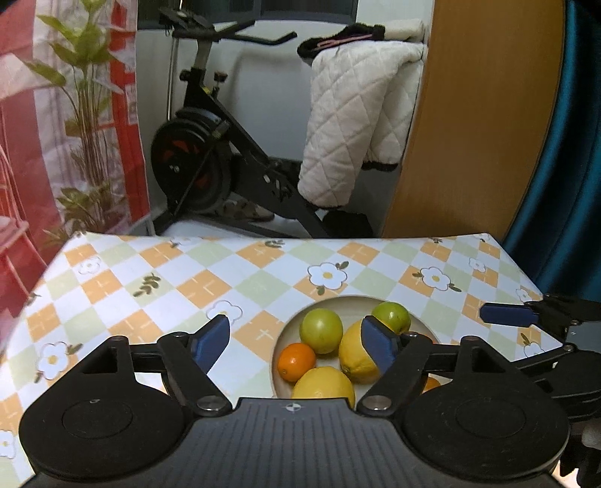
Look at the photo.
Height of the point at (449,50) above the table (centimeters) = 38.0
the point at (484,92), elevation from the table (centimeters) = 31.5
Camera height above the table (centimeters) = 27.0
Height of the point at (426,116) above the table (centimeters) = 21.8
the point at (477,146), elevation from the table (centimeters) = 19.0
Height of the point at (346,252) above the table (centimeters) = 0.0
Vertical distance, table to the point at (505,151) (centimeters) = 20.6
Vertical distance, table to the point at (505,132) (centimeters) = 24.7
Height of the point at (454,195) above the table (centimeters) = 5.8
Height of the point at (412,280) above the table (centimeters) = 0.0
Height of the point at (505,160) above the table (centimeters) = 18.5
